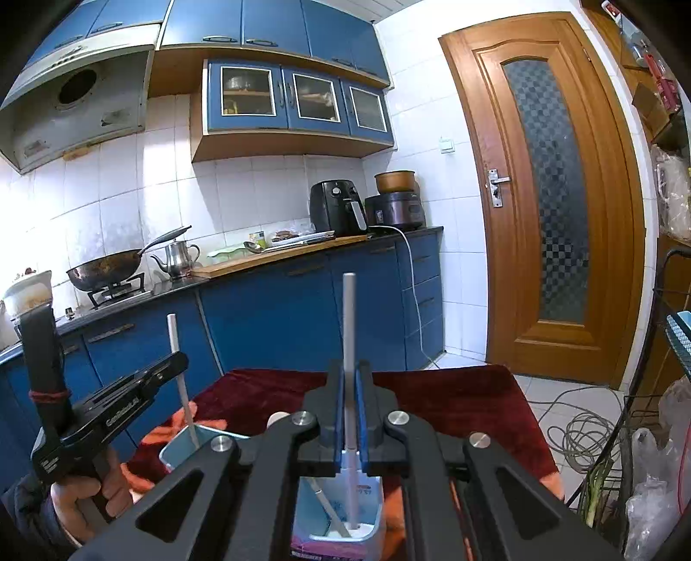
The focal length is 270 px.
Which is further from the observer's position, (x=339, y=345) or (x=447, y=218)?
(x=447, y=218)

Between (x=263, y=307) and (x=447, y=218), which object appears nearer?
(x=263, y=307)

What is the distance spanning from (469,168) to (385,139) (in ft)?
1.718

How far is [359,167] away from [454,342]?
4.283 feet

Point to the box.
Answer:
(367, 528)

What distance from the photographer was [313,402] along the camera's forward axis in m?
0.093

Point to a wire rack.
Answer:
(649,336)

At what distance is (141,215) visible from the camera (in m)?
0.864

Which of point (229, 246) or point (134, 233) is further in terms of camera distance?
point (229, 246)

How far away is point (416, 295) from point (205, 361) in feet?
3.337

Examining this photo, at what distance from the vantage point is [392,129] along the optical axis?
1.376 m

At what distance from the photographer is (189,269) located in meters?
0.974

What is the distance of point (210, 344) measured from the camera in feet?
2.281

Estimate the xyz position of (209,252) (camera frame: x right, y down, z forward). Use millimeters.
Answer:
(-636, -221, 1103)

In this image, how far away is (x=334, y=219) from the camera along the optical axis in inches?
45.85

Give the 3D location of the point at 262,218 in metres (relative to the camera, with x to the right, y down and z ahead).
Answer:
(-0.427, -0.413, 1.257)

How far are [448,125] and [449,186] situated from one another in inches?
13.80

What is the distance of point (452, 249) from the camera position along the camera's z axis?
4.521 feet

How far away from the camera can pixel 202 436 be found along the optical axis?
21.1 cm
